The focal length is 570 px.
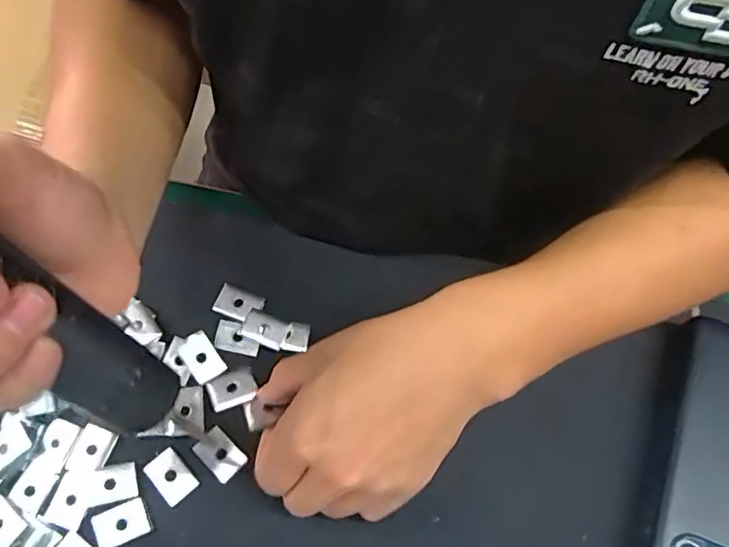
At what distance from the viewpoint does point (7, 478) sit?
0.984 feet

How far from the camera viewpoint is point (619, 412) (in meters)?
0.349

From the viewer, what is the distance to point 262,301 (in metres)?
0.361

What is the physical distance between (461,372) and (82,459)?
21.9 centimetres

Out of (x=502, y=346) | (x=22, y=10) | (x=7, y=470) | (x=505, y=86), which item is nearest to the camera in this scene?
(x=505, y=86)

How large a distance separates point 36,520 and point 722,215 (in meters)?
0.382

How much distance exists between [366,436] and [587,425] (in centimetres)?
16.1

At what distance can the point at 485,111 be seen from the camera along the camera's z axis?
0.248m

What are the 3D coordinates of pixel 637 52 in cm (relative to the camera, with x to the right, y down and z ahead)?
(9.1, -7.3, 20.5)

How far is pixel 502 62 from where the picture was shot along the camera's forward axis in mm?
226

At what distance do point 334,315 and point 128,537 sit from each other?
17.2 cm

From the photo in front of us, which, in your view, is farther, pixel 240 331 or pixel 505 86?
pixel 240 331

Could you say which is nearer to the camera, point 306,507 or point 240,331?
point 306,507

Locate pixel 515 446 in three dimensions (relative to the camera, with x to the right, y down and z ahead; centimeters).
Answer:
(8.8, 10.4, 33.9)

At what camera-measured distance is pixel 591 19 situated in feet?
0.658

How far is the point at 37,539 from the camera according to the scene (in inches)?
11.34

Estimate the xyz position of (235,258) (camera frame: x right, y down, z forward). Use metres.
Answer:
(-0.085, -0.009, 0.369)

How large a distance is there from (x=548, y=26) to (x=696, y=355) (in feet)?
0.767

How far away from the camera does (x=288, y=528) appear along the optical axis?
306 mm

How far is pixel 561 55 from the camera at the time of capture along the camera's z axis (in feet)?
0.705

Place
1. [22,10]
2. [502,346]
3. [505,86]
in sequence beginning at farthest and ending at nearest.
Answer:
[22,10] > [502,346] > [505,86]

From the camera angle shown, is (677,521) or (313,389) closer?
(313,389)
